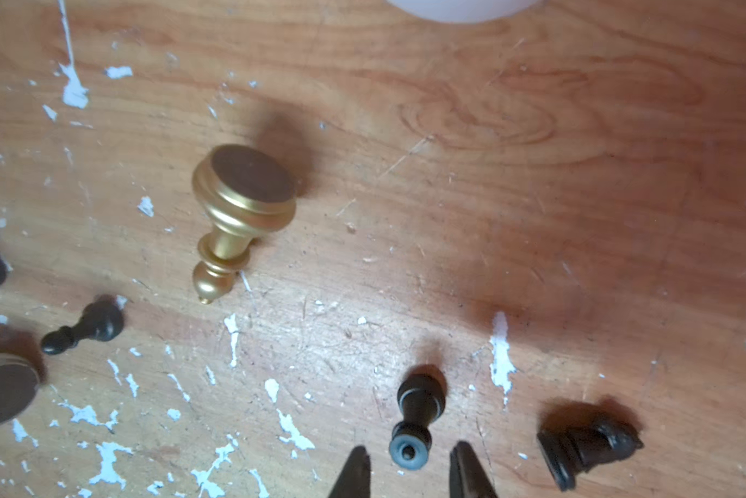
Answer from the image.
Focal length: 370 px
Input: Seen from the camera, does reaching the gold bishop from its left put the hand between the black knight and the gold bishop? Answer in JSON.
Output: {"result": "no"}
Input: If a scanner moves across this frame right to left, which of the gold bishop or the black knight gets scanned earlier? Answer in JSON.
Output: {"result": "the black knight"}
